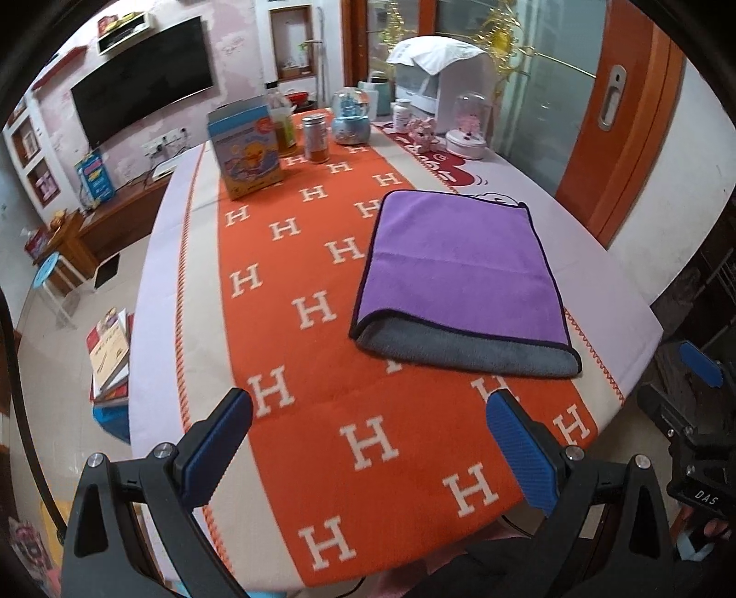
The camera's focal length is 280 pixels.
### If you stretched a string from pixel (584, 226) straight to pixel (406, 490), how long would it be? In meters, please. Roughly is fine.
0.63

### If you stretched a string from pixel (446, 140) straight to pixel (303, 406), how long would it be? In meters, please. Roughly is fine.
0.67

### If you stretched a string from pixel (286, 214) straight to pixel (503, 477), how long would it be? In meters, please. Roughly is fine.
0.50

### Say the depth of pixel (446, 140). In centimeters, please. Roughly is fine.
60

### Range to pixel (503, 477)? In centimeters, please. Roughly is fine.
23

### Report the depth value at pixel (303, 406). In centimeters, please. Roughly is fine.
28

